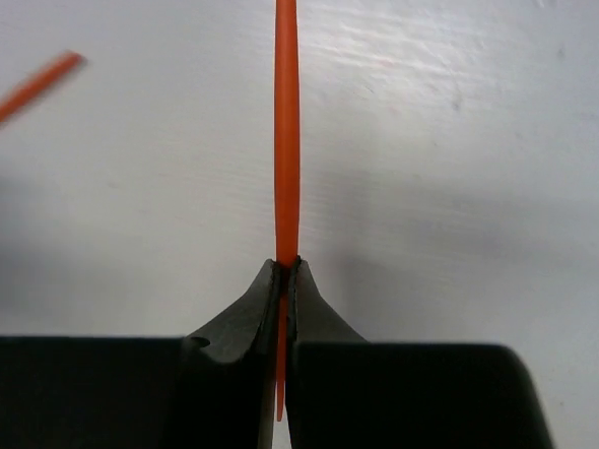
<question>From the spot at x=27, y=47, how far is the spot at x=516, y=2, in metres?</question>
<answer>~0.271 metres</answer>
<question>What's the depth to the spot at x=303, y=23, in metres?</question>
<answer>~0.203 metres</answer>
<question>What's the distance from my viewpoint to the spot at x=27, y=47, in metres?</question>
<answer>~0.241 metres</answer>
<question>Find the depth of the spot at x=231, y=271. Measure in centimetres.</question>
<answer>~24.0 centimetres</answer>
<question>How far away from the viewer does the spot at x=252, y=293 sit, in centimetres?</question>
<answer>~10.9 centimetres</answer>
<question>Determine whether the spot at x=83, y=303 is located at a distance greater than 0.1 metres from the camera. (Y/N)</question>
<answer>Y</answer>
